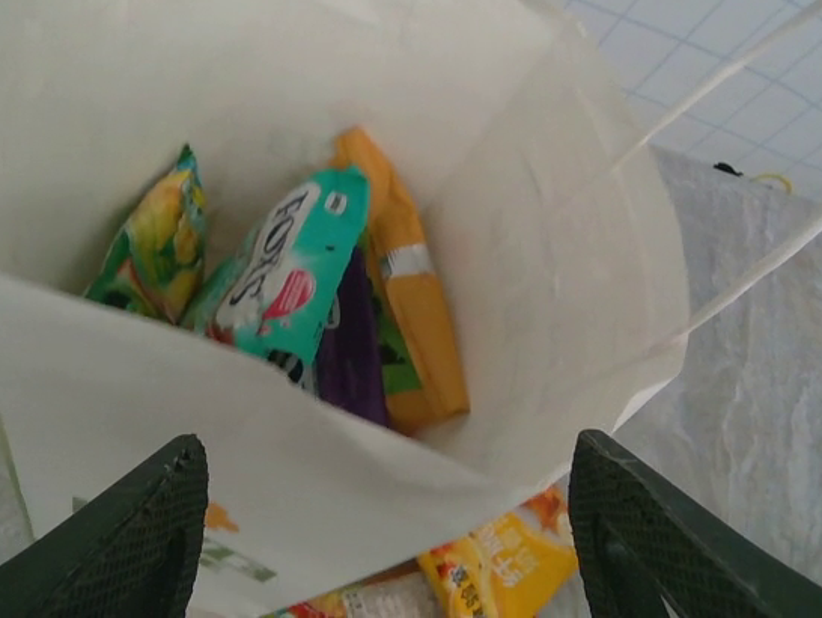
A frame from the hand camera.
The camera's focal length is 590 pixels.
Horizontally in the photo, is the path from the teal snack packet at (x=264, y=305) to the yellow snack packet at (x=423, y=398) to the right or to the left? right
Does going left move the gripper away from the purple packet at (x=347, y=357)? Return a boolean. false
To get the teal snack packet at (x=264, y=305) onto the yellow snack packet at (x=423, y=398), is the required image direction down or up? down
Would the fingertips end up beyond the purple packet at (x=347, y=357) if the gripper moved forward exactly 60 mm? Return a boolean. false
